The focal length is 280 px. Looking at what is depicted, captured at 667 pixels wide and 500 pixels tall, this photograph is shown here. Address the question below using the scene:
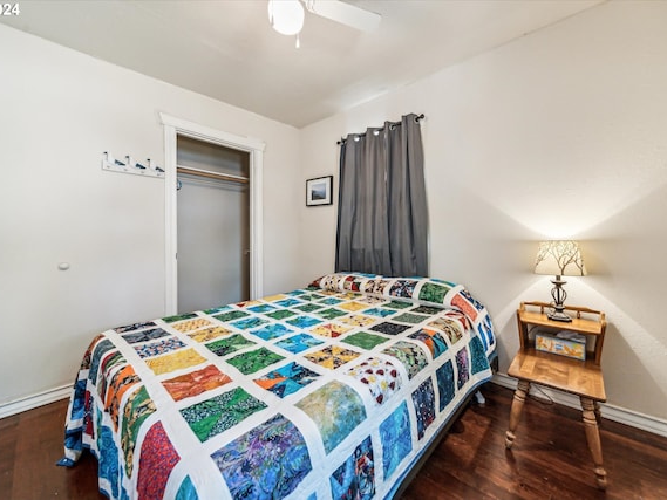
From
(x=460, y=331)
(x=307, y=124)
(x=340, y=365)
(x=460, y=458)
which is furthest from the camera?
(x=307, y=124)

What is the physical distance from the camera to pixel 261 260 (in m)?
3.35

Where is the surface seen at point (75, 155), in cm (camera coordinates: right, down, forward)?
(-196, -72, 217)

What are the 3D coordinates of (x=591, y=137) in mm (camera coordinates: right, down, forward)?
(1670, -727, 1748)

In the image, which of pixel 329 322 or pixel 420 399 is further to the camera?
pixel 329 322

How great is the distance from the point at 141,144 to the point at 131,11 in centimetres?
98

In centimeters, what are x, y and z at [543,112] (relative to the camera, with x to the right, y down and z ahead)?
(149, -97, 192)

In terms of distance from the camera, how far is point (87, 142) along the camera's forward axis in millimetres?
2217

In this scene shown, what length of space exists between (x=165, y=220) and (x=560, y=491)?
127 inches

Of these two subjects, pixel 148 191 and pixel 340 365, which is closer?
pixel 340 365

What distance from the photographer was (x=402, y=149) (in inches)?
103

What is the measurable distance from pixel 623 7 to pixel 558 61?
0.36 metres

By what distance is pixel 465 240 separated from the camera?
2299mm

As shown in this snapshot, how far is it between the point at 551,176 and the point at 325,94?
212 centimetres

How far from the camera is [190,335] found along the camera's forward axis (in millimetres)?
1555

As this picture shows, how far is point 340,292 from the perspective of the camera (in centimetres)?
267

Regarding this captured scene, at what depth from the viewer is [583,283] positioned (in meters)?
1.78

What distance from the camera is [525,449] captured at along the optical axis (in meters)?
1.49

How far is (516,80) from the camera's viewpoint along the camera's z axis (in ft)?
6.65

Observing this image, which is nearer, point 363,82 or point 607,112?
point 607,112

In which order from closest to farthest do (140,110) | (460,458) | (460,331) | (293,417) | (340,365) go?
1. (293,417)
2. (340,365)
3. (460,458)
4. (460,331)
5. (140,110)

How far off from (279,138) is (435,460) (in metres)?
3.45

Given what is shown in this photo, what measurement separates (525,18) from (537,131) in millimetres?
730
